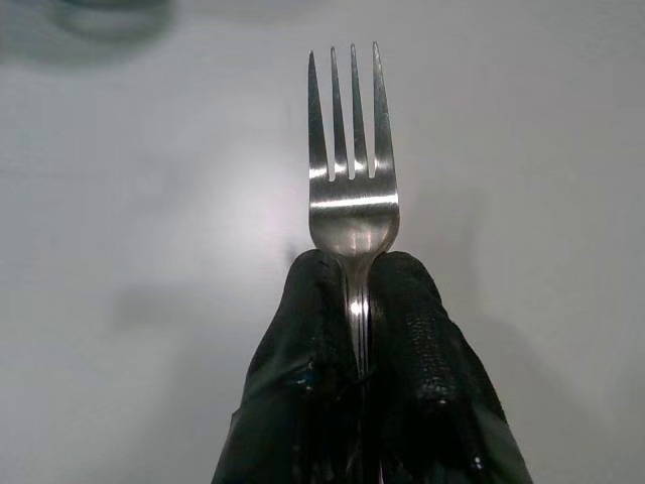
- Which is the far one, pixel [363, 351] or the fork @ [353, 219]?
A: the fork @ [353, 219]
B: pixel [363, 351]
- A
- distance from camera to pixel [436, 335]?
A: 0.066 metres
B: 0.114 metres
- A
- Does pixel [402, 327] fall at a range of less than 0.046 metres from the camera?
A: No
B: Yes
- A
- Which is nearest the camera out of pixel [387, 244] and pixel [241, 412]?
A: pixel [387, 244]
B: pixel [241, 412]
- B
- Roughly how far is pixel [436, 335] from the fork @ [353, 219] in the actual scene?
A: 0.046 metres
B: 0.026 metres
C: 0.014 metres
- A
